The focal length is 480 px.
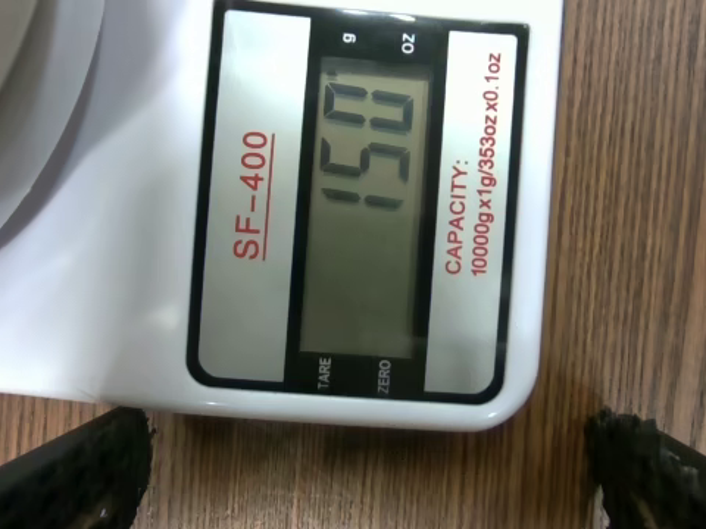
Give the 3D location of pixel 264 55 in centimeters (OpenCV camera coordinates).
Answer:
(-1.5, -3.7, 8.5)

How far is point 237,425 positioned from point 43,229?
5.5 cm

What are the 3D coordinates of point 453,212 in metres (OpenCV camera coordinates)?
(0.018, -0.009, 0.084)

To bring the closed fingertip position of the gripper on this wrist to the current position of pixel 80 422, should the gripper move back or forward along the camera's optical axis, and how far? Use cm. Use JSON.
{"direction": "forward", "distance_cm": 1.8}

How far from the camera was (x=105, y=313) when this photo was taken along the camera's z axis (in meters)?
0.09

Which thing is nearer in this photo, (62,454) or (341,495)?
(62,454)

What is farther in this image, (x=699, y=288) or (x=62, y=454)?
(x=699, y=288)

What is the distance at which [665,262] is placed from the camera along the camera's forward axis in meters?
0.09

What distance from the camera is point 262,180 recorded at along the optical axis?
8.5 centimetres

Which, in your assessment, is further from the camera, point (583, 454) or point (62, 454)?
point (583, 454)

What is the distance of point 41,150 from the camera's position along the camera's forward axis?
0.08 m

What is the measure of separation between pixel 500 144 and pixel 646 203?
0.04 metres

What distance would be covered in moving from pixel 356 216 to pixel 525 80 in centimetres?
3.9

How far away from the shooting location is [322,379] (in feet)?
0.28

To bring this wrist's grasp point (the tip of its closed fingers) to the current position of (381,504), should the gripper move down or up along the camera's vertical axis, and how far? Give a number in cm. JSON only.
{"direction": "down", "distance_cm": 1.8}

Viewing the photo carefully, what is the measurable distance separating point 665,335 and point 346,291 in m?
0.07

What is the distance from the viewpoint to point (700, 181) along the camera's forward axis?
0.09 m

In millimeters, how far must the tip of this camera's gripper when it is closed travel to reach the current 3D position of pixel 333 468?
16

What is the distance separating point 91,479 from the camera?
7.9 cm

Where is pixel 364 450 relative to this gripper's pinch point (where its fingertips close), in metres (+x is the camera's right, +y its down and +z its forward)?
(-0.003, 0.006, 0.008)

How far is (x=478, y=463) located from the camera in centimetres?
10.0

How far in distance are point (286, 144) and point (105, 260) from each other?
3.8cm

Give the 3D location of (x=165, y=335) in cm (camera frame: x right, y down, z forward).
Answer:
(-3.3, 1.3, 8.6)

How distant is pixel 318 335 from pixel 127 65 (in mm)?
58

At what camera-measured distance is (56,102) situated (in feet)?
0.25
